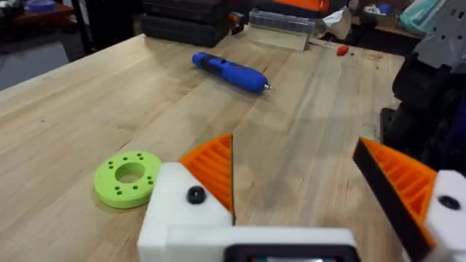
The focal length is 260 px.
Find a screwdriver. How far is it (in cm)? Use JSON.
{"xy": [238, 75], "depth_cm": 57.5}
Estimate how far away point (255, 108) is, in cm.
53.7
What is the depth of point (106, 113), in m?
0.486
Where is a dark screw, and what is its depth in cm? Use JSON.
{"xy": [196, 196], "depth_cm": 13.1}
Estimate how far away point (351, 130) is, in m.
0.497
